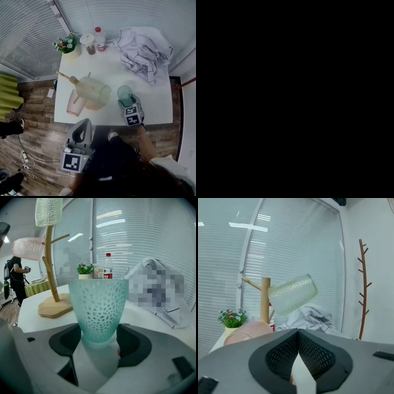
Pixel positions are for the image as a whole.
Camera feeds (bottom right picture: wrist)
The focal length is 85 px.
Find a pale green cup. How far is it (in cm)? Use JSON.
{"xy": [292, 292], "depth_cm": 17.0}
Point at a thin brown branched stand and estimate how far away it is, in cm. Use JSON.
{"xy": [365, 287], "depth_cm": 81.3}
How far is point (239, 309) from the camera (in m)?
0.494
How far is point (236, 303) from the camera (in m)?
0.505
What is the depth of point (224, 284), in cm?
47.9
